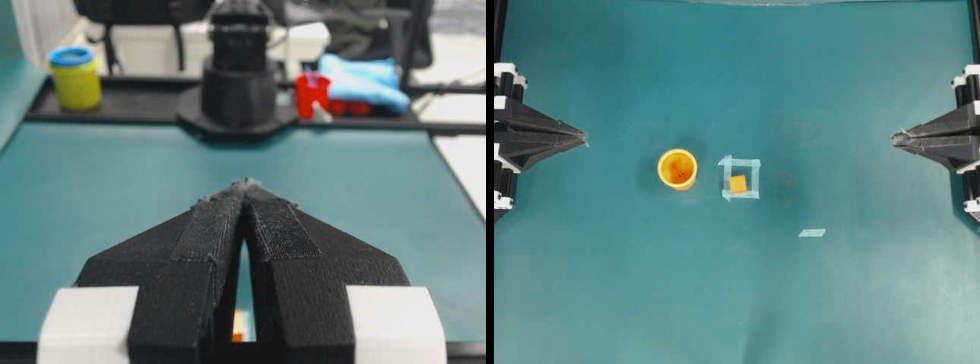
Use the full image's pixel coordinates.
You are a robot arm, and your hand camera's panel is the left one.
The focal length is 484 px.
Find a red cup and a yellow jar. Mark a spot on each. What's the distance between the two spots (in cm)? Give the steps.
Red cup: at (311, 94), depth ≈ 79.1 cm
Yellow jar: at (74, 78), depth ≈ 74.7 cm
Difference in the image plane ≈ 37.4 cm
Depth difference = 79.1 - 74.7 = 4.4 cm
Straight-line distance = √(difference in the image plane² + depth difference²) = √(37.4² + 4.4²) = 37.7 cm
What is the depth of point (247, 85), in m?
0.696
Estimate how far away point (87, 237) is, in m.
0.531
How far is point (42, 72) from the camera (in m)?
0.833
